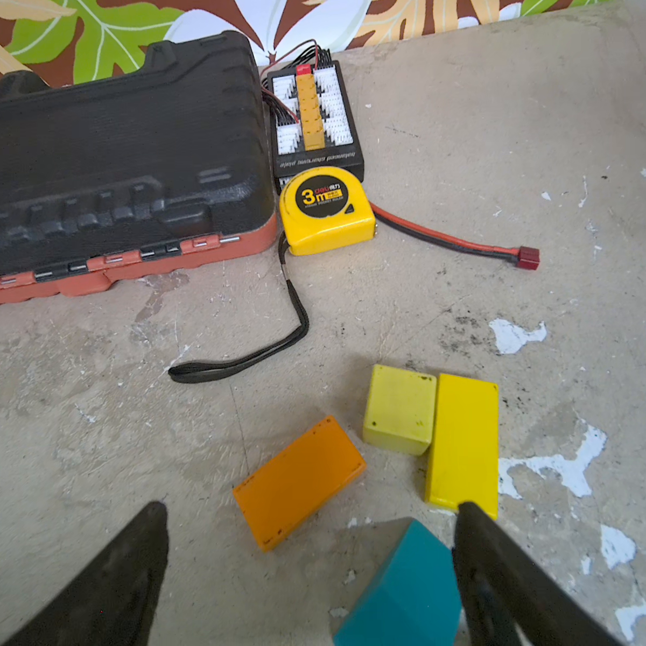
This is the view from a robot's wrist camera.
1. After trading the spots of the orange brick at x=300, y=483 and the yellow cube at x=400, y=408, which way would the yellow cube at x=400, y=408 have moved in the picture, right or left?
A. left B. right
A. left
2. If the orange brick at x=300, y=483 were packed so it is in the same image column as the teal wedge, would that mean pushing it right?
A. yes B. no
A. yes
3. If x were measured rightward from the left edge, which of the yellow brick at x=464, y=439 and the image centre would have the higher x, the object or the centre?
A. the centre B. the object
B. the object
